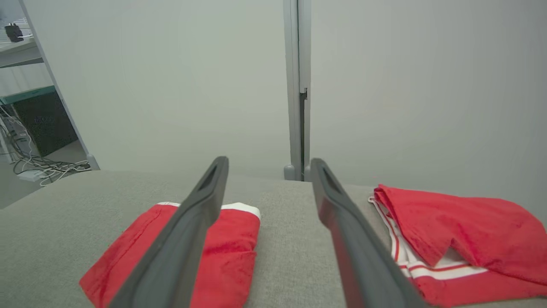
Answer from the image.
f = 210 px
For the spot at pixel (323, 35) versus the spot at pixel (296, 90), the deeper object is the spot at pixel (296, 90).
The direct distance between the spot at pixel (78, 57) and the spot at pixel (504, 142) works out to 140 cm.
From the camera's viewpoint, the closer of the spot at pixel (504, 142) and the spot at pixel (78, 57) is the spot at pixel (504, 142).
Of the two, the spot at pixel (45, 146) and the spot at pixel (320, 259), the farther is the spot at pixel (45, 146).
